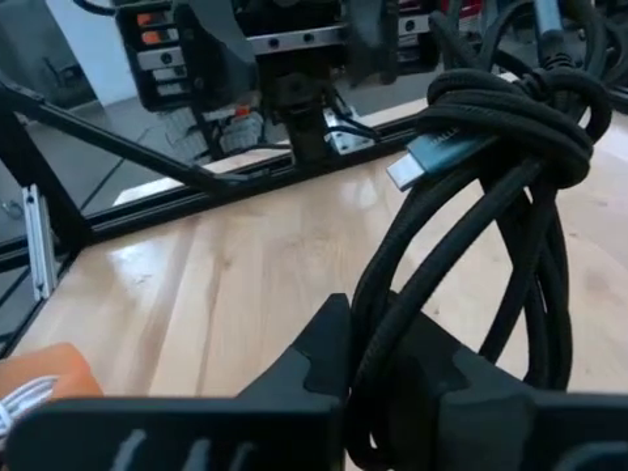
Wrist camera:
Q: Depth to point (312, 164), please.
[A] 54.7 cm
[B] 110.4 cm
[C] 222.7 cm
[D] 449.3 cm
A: A
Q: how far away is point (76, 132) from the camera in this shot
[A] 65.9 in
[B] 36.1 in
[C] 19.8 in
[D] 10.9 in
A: C
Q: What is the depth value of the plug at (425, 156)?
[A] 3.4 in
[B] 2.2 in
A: A
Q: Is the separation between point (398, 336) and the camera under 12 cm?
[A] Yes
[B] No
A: A
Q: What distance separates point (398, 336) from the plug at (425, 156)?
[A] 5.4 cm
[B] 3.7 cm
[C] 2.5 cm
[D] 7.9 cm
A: B
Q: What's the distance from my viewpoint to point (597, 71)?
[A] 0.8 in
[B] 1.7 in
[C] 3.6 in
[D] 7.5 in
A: C
